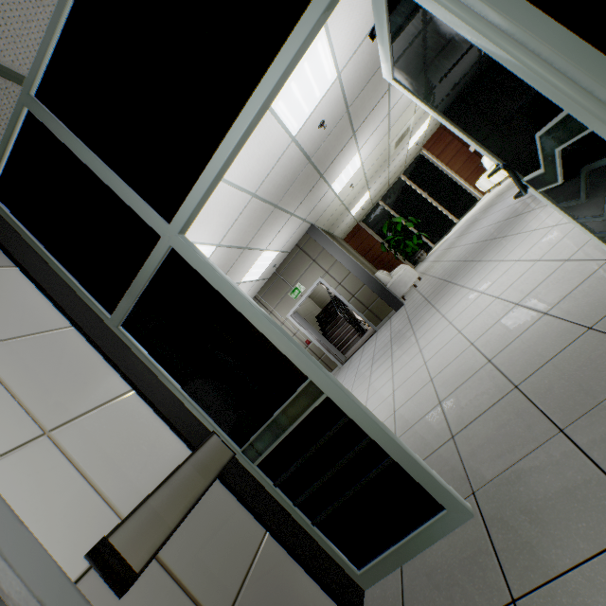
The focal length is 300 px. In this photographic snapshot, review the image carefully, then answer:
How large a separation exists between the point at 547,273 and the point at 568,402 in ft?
5.34

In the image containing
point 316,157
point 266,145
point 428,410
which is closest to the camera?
point 428,410

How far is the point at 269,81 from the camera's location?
4.52ft

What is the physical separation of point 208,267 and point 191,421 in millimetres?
860

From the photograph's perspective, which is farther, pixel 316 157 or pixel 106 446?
pixel 316 157

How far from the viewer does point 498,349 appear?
2.32 m

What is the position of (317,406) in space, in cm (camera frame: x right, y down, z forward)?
(8, 53, 155)

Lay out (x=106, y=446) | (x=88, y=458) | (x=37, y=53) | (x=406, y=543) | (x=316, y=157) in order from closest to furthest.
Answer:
1. (x=88, y=458)
2. (x=106, y=446)
3. (x=406, y=543)
4. (x=37, y=53)
5. (x=316, y=157)

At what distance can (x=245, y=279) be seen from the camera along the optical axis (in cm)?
735

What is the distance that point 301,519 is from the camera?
163 centimetres

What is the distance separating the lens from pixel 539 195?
1950 millimetres

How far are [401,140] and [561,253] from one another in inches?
310

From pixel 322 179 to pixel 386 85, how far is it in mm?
2000

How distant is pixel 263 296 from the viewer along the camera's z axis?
29.6 ft

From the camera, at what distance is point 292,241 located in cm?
809

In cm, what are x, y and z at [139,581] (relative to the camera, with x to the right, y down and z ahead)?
(-57, 98, 106)

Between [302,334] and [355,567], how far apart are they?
725cm

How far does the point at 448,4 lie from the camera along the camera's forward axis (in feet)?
3.76

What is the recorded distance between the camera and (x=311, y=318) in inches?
505

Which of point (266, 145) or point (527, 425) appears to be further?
point (266, 145)

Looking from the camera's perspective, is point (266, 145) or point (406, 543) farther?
point (266, 145)

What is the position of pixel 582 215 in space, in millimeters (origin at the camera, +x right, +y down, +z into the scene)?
(1667, -522, 1806)

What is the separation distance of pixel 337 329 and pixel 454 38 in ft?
34.3
